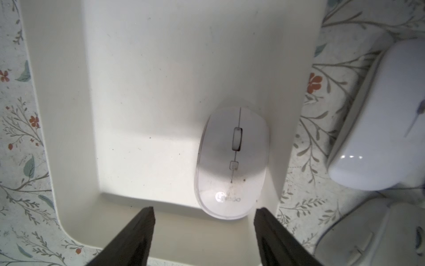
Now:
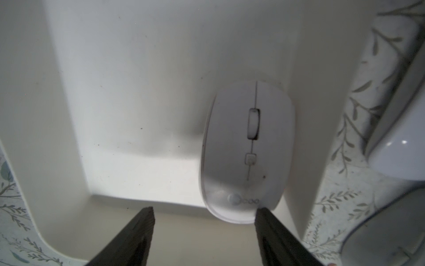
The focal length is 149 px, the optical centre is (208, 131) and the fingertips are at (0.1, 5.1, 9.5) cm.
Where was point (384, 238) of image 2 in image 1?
[345, 239]
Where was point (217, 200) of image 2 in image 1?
[208, 197]
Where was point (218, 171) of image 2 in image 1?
[209, 174]
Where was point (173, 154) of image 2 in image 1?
[174, 160]
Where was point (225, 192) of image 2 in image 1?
[213, 191]
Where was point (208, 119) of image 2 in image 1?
[203, 134]
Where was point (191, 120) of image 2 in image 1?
[190, 133]
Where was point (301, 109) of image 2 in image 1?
[274, 130]
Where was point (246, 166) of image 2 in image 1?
[230, 171]
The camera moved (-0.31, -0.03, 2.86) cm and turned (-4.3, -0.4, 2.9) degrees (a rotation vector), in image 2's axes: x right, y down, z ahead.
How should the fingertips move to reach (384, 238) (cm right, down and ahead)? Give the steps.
Same point in image 1: (345, 239)
Lens distortion: small
Corrected for the turn = (345, 239) rotated by (4.3, 0.4, -2.9) degrees = (345, 217)
Disparity in x = 345 - 384 = -39 px
Pixels from centre = 345 - 208 = 137 px
Depth = (focal length * move right - pixels from centre * move ahead) / disparity = (149 * (-0.31) - 137 * 2.86) / (-39) = (-46.19 - 391.82) / (-39) = -438.01 / (-39) = 11.2 cm
Right of the camera ≈ 13.3 cm
Down from the camera ≈ 7.5 cm
Offset = (right, down, depth) - fingertips = (13.3, 7.5, 11.2) - (0.1, 5.1, 9.5) = (13.2, 2.4, 1.7) cm
Is that point where the fingertips would close? no
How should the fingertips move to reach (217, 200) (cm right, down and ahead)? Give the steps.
Same point in image 1: (208, 197)
Lens distortion: small
Corrected for the turn = (208, 197) rotated by (4.3, 0.4, -2.9) degrees = (212, 184)
Disparity in y = 184 - 200 = -16 px
Pixels from centre = 184 - 131 = 53 px
Depth = (focal length * move down - pixels from centre * move ahead) / disparity = (149 * (-0.03) - 53 * 2.86) / (-16) = (-4.47 - 151.58) / (-16) = -156.05 / (-16) = 9.8 cm
Right of the camera ≈ 0.6 cm
Down from the camera ≈ 4.2 cm
Offset = (right, down, depth) - fingertips = (0.6, 4.2, 9.8) - (0.1, 5.1, 9.5) = (0.5, -0.9, 0.3) cm
Is that point where the fingertips would close? maybe
